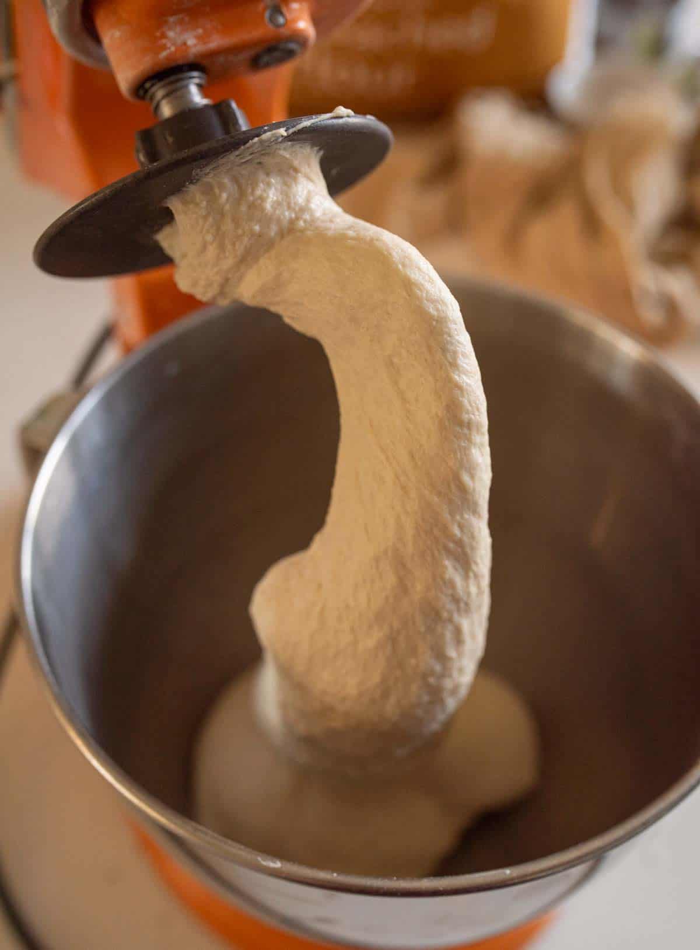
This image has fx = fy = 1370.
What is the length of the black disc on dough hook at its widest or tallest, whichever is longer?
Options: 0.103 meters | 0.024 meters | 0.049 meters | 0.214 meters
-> 0.103 meters
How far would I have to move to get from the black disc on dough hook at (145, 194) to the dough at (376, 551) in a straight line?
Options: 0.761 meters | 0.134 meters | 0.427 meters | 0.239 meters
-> 0.134 meters
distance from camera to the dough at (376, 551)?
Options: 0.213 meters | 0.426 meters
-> 0.426 meters
